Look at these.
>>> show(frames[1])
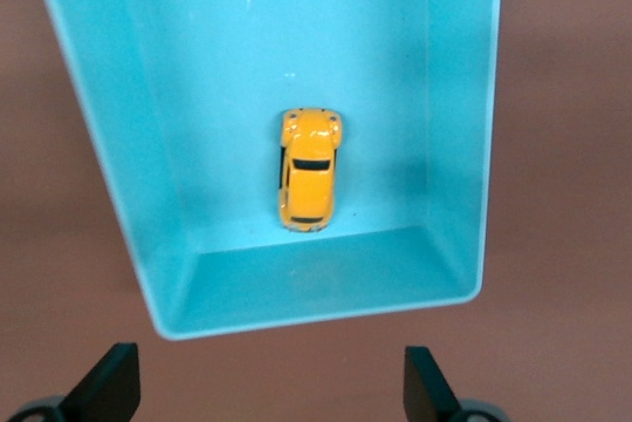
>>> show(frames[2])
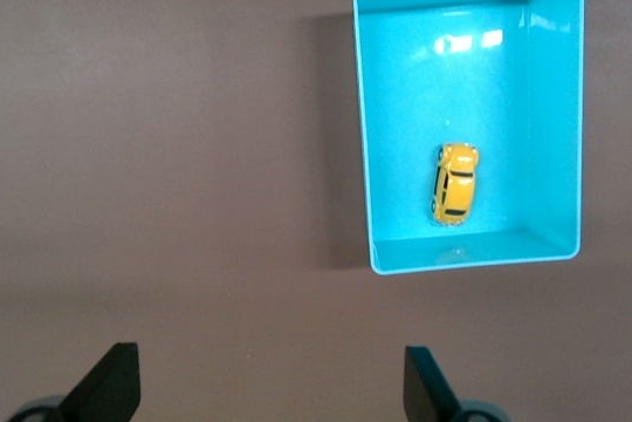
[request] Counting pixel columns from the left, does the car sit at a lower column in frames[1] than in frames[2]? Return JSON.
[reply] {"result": "yes"}
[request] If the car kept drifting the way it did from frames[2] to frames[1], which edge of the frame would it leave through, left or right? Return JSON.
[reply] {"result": "left"}
